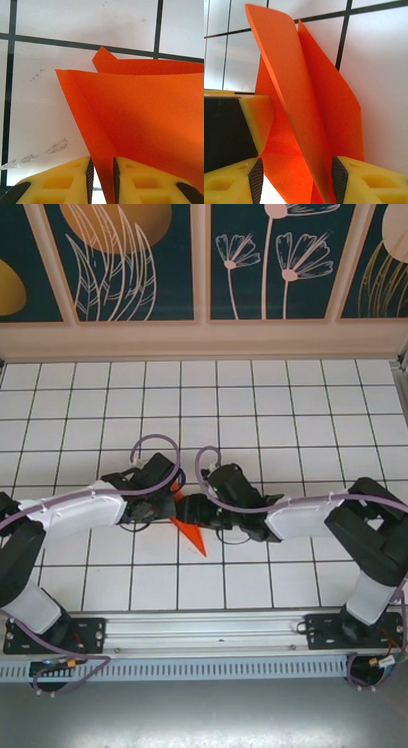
Prompt: Find the distance between pixel (x=211, y=40) and the paper near (x=298, y=106). [mm] Just the number.
Response: 278

Prompt: Along the viewing direction, how far away is pixel (x=321, y=54)? [mm] Just the number.
Response: 125

Prompt: I want the one farther from the camera, pixel (x=211, y=40) or the paper near (x=298, y=106).
Response: pixel (x=211, y=40)

Prompt: Does pixel (x=204, y=164) or pixel (x=325, y=89) sit farther from the camera?
Response: pixel (x=325, y=89)

Prompt: How far would I have to move to get from pixel (x=387, y=176) to pixel (x=325, y=89) in a straight line? [mm] Just the number.
Response: 67

Prompt: Would you say pixel (x=387, y=176) sits under 28 mm away from the camera?
Response: no

Prompt: Pixel (x=392, y=19) is less than 70 mm from camera, true?
Response: no

Prompt: Guess how far pixel (x=223, y=143) is from the lens. [mm] Just the number.
Response: 79

